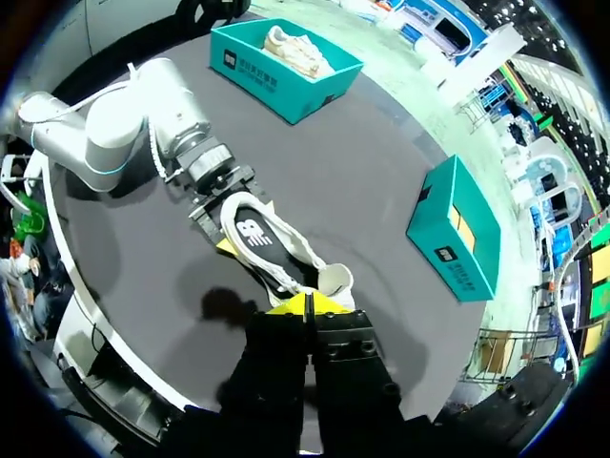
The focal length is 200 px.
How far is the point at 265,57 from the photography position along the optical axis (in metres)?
0.340

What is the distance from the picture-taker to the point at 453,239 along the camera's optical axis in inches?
15.01

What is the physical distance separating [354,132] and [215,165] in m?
0.437

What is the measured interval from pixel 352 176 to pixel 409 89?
3171 millimetres

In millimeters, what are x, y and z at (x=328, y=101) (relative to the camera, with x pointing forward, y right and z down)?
(529, 63, -354)

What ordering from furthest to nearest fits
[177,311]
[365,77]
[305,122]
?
[365,77], [305,122], [177,311]

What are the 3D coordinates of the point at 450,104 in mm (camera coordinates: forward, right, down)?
(3108, 3198, -2578)

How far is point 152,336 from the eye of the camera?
241 mm

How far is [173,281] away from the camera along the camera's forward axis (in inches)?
11.42

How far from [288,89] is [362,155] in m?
0.263

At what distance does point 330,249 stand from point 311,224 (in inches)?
2.51

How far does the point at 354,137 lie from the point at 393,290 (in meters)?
0.419

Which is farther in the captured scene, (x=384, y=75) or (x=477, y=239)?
(x=384, y=75)

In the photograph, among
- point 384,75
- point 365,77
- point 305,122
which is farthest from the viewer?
point 384,75

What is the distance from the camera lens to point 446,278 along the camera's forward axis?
1.577 ft

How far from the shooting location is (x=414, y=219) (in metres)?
0.498

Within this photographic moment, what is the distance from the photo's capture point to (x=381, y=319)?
15.66 inches

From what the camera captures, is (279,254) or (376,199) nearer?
(279,254)

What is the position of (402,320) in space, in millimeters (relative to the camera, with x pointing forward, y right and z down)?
(414, 235, 246)

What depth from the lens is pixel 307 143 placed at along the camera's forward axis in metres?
0.468

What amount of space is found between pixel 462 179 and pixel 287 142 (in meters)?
0.577

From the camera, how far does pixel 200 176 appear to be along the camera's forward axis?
23.1cm

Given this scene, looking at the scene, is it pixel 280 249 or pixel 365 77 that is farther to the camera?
pixel 365 77
